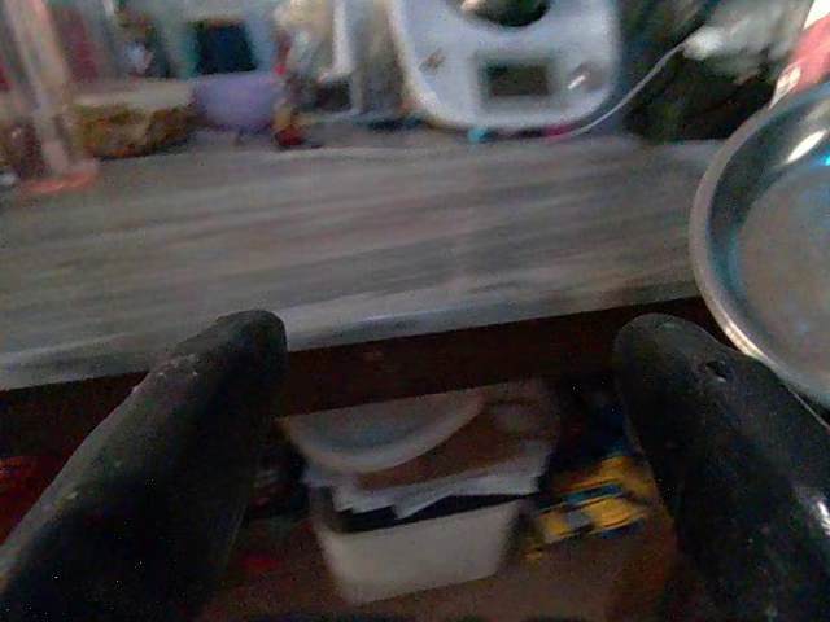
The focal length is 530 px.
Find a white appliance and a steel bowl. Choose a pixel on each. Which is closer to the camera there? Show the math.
White appliance: at (476, 71), depth: about 65.8 cm
Steel bowl: at (761, 201), depth: about 23.9 cm
Comparison: 23.9 < 65.8
Answer: steel bowl
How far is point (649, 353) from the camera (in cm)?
8.7
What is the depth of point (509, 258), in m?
0.366
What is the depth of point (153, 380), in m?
0.072
